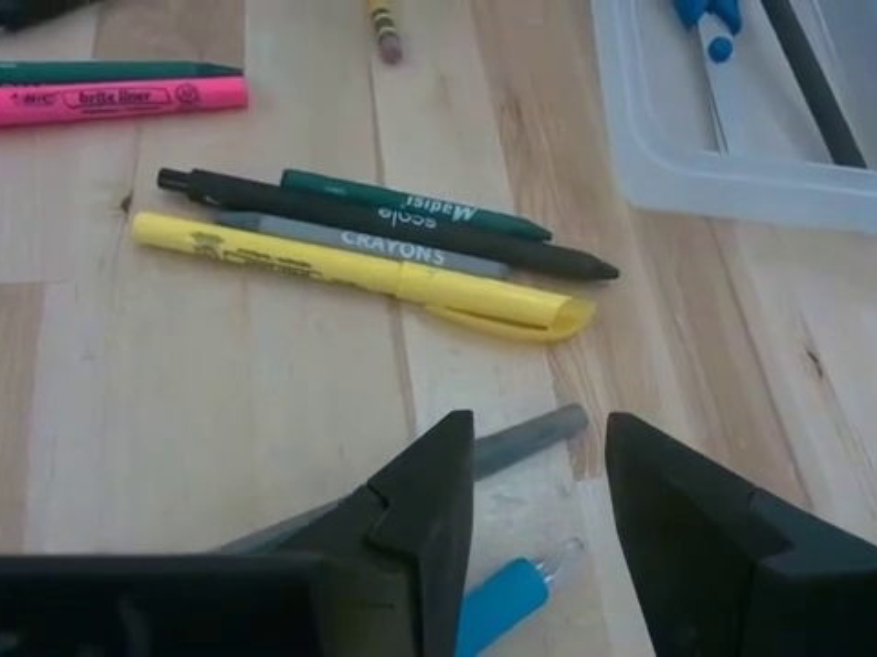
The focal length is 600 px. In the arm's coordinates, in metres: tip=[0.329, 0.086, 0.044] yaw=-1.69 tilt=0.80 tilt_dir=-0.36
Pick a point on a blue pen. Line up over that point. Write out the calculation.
Blue pen: pixel (505, 594)
Going straight down, the gripper lands at: (472, 487)
Offset right in the picture ≈ 0.006 m
Offset up in the picture ≈ -0.027 m
Picture right, in the arm's axes = (cos(yaw), sin(yaw)) = (cos(-1.69), sin(-1.69)) = (-0.119, -0.993)
Picture up, in the arm's axes = (-sin(yaw), cos(yaw)) = (0.993, -0.119)
Move = offset right · picture right + offset up · picture up = 0.006 · (-0.119, -0.993) + (-0.027) · (0.993, -0.119) = (-0.028, -0.003) m
New position = tip + move = (0.329, 0.086) + (-0.028, -0.003) = (0.301, 0.083) m
Distance to move = √((-0.028)² + (-0.003)²) = 0.028 m
Lined up to begin with (within 0.02 m)? 0.028 ≥ 0.02, so no
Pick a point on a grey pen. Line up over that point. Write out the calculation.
Grey pen: pixel (530, 435)
Going straight down, the gripper lands at: (472, 487)
Offset right in the picture ≈ 0.016 m
Offset up in the picture ≈ 0.015 m
Picture right, in the arm's axes = (cos(yaw), sin(yaw)) = (cos(-1.69), sin(-1.69)) = (-0.119, -0.993)
Picture up, in the arm's axes = (-sin(yaw), cos(yaw)) = (0.993, -0.119)
Move = offset right · picture right + offset up · picture up = 0.016 · (-0.119, -0.993) + 0.015 · (0.993, -0.119) = (0.013, -0.018) m
New position = tip + move = (0.329, 0.086) + (0.013, -0.018) = (0.342, 0.068) m
Distance to move = √(0.013² + (-0.018)²) = 0.022 m
Lined up to begin with (within 0.02 m)? 0.022 ≥ 0.02, so no
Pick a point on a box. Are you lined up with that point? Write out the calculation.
Box: pixel (777, 174)
Going straight down, the gripper lands at: (472, 487)
Offset right in the picture ≈ 0.089 m
Offset up in the picture ≈ 0.095 m
Picture right, in the arm's axes = (cos(yaw), sin(yaw)) = (cos(-1.69), sin(-1.69)) = (-0.119, -0.993)
Picture up, in the arm's axes = (-sin(yaw), cos(yaw)) = (0.993, -0.119)
Move = offset right · picture right + offset up · picture up = 0.089 · (-0.119, -0.993) + 0.095 · (0.993, -0.119) = (0.084, -0.100) m
New position = tip + move = (0.329, 0.086) + (0.084, -0.100) = (0.413, -0.014) m
Distance to move = √(0.084² + (-0.100)²) = 0.131 m
Lined up (within 0.02 m)? 0.131 ≥ 0.02, so no
